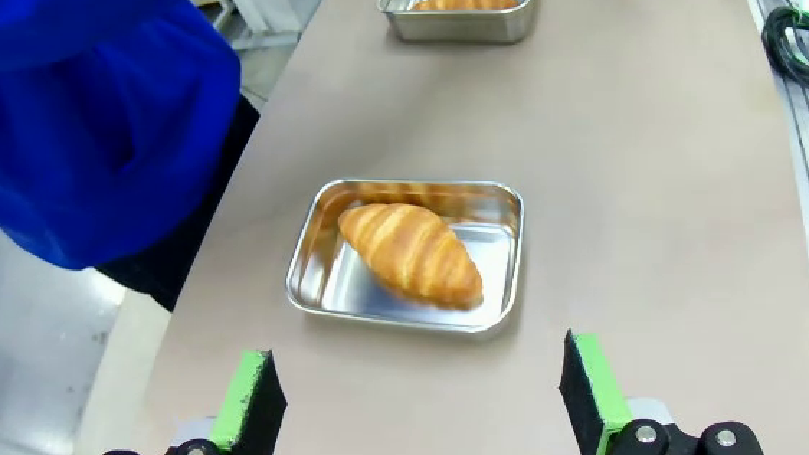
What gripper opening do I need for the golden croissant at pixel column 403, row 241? About 72 mm
